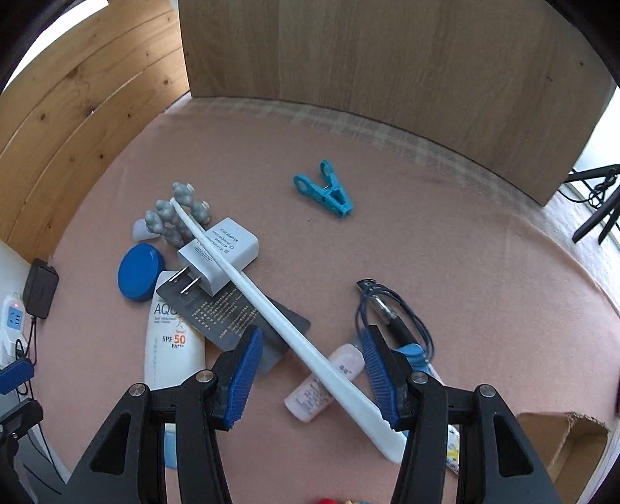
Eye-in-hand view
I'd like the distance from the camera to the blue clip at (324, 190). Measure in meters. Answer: Roughly 0.178 m from the viewpoint.
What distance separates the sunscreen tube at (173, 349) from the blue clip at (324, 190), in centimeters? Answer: I'd say 15.6 cm.
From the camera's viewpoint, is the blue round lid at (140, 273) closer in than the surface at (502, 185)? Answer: Yep
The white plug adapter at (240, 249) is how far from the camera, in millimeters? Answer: Depth: 151 mm.
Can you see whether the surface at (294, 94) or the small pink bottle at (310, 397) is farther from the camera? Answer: It would be the surface at (294, 94).
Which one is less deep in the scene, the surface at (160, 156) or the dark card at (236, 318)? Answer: Going with the dark card at (236, 318).
